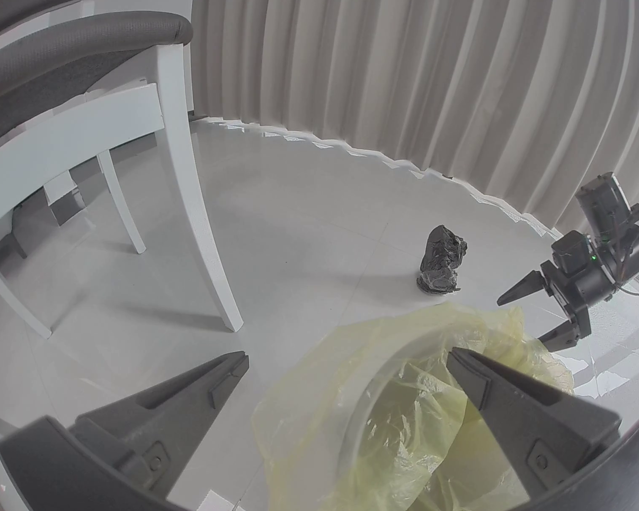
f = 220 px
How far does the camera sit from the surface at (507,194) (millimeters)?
926 millimeters

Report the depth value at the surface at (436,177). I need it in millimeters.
1076 millimeters

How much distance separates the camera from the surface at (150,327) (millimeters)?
379 millimeters

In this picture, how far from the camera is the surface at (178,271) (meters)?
0.483 meters

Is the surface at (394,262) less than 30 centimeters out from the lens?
No

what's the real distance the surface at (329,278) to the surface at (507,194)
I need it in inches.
45.4 inches

